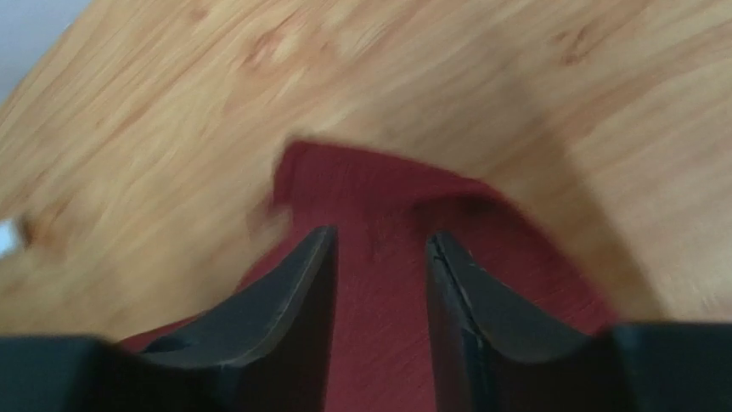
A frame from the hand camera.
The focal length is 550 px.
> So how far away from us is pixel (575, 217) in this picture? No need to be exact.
32 cm
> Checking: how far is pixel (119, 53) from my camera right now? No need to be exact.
47 cm
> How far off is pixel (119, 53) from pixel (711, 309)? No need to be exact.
48 cm
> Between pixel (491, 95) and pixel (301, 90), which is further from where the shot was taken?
pixel (301, 90)
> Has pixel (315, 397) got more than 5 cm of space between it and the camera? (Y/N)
Y
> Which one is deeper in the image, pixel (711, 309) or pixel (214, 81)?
pixel (214, 81)
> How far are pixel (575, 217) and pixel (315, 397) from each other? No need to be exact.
25 cm
